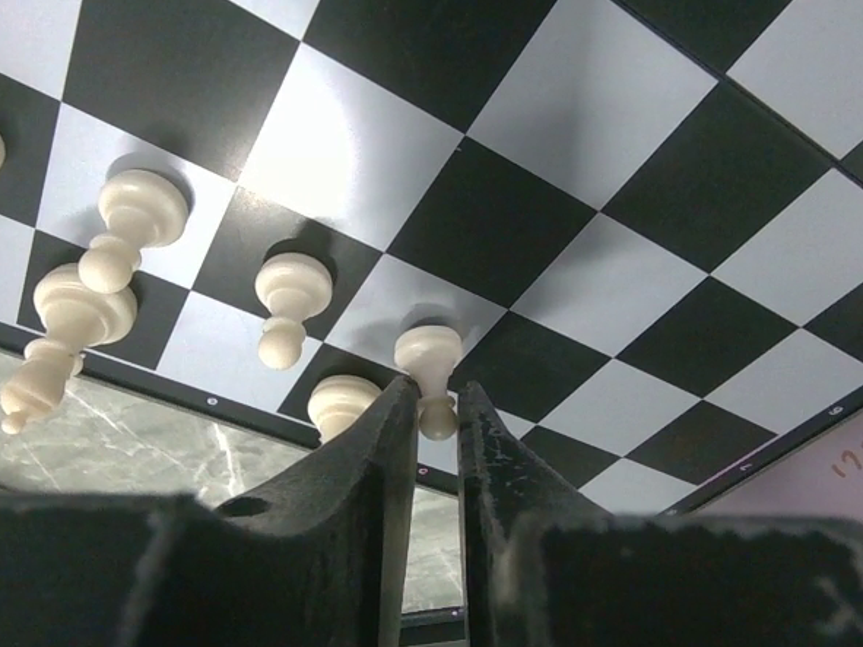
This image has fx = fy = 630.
Is the gripper going to be short of the black-and-white checkered board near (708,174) even after moving 40 millimeters in the direction it points? Yes or no? no
how much to nudge the hand left or right for the black-and-white checkered board
Use millimetres. 53 millimeters to the right, approximately.
